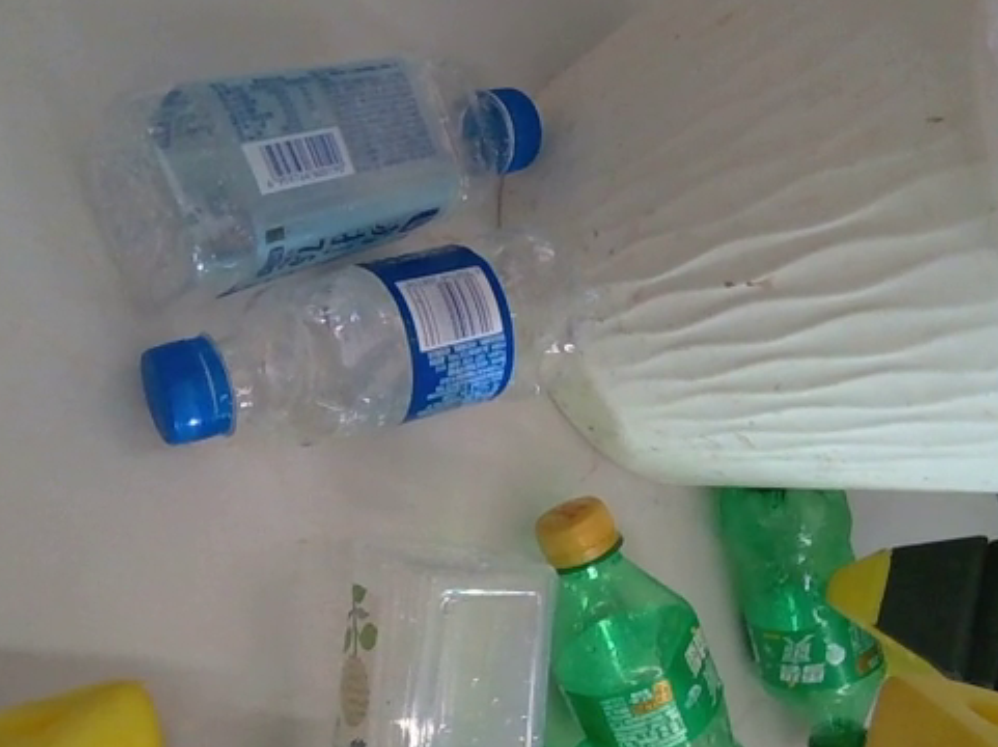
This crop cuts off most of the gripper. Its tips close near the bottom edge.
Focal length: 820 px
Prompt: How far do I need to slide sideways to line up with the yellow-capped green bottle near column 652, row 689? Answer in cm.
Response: right: 5.4 cm

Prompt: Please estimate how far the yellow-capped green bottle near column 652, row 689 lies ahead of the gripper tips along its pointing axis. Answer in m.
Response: 0.159 m

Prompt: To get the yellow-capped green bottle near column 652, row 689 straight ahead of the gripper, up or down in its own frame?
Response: down

